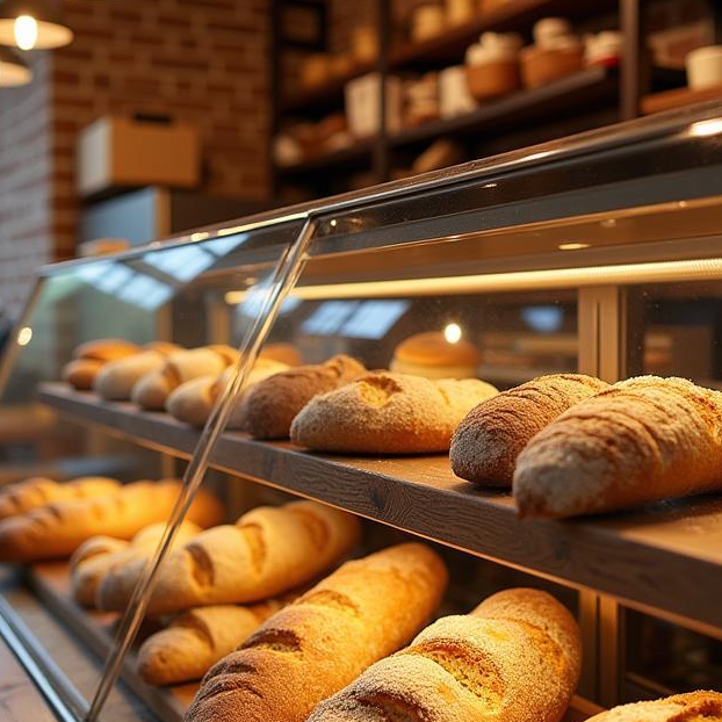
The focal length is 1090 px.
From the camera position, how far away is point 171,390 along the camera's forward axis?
191cm

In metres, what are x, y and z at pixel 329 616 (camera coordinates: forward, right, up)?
(1.30, -0.04, -0.31)

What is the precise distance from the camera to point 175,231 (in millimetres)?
4275

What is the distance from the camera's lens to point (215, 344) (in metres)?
1.93

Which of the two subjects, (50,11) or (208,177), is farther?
(208,177)

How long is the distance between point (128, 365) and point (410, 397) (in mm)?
1039

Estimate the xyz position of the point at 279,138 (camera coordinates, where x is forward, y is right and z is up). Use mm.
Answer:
(5100, -373, 1020)

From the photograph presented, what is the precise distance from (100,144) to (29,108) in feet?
2.98

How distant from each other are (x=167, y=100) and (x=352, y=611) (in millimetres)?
4199

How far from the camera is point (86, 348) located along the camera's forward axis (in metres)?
2.48

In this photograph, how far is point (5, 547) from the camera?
2.26 meters

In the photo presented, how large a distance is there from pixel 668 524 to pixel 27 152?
498 cm

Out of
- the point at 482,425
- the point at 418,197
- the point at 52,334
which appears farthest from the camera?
the point at 52,334

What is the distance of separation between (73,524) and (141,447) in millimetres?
285

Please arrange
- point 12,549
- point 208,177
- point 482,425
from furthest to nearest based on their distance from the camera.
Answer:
1. point 208,177
2. point 12,549
3. point 482,425

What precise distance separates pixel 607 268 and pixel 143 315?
1.23 metres

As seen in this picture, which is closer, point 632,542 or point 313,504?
point 632,542

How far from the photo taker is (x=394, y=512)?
1030mm

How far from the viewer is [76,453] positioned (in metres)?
2.72

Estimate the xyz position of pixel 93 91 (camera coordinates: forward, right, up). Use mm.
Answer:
(5050, -1200, 1211)

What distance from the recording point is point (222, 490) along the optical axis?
1.69m

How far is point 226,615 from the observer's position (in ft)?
5.09

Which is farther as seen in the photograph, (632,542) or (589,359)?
(589,359)
